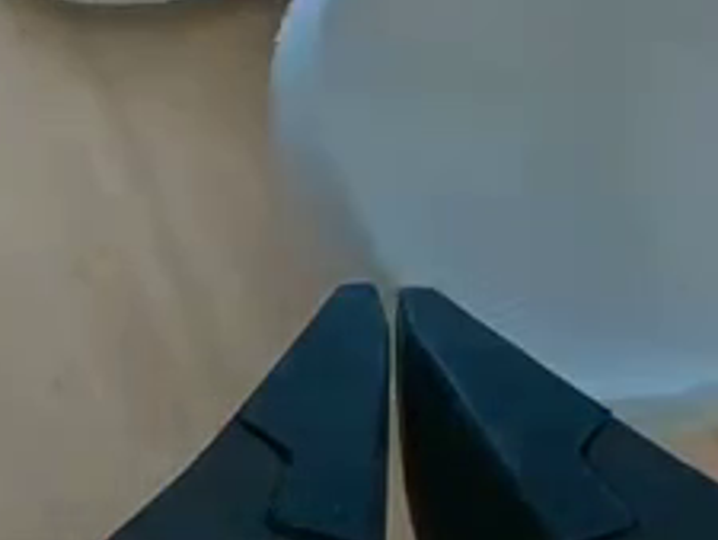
please estimate depth for the surface at (x=288, y=394)
In metres, please. No need to be exact.
Answer: 0.08 metres
The surface at (x=614, y=97) closer than 0.08 metres to the lens?
Answer: no
how far away is the surface at (x=352, y=145) from the camera in this shot
In metres, please. No need to be exact.
Answer: 0.14 metres
